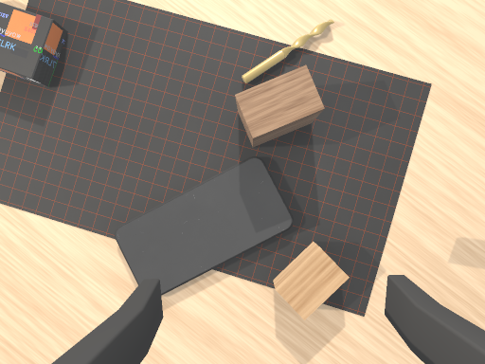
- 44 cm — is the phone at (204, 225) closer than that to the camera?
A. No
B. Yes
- B. Yes
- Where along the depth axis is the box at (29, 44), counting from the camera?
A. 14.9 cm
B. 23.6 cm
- B. 23.6 cm
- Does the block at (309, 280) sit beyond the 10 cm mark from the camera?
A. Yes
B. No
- A. Yes
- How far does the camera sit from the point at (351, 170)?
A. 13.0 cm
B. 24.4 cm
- B. 24.4 cm
